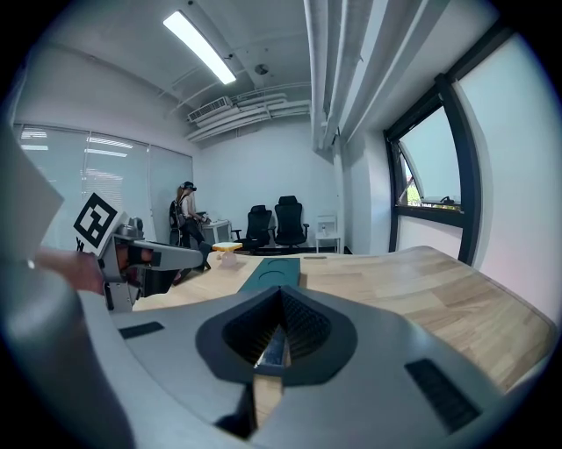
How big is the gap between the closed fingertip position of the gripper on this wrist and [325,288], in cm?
36.9

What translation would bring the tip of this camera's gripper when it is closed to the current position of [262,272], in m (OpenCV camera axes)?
(-0.056, 0.116, 0.317)

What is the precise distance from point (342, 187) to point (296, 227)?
1.073 meters

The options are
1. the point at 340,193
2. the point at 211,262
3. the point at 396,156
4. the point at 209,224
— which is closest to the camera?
the point at 211,262

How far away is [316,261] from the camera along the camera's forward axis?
0.613 meters

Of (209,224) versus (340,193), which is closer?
(340,193)

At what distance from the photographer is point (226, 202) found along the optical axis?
2.796 m

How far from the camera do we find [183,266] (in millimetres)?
155

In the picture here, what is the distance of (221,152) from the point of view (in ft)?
8.819

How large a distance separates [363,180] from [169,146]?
351.3 cm

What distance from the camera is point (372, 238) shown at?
4.430 feet

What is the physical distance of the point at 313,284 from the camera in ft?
1.426

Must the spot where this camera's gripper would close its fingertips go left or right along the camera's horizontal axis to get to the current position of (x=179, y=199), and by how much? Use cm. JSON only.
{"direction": "left", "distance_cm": 183.1}

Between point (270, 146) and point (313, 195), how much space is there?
1.333m

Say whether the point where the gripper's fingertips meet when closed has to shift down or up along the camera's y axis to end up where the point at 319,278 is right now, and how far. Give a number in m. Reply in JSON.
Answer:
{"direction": "down", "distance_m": 0.162}

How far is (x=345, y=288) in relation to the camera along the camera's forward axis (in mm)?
385

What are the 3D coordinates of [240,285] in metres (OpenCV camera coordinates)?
(-0.158, 0.242, 0.462)

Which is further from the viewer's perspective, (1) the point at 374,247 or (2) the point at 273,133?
(2) the point at 273,133

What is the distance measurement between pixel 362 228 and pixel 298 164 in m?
1.629

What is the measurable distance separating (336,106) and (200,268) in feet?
5.447

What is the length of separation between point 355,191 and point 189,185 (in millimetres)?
2835

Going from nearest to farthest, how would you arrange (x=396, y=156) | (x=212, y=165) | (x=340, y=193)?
(x=396, y=156) → (x=340, y=193) → (x=212, y=165)

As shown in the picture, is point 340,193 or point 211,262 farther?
point 340,193

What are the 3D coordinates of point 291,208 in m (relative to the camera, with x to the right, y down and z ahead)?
(0.171, -0.246, 2.447)

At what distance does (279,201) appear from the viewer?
250.0 centimetres

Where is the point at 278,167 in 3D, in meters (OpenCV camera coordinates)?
(-0.060, -1.055, 2.503)

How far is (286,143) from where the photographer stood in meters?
2.411
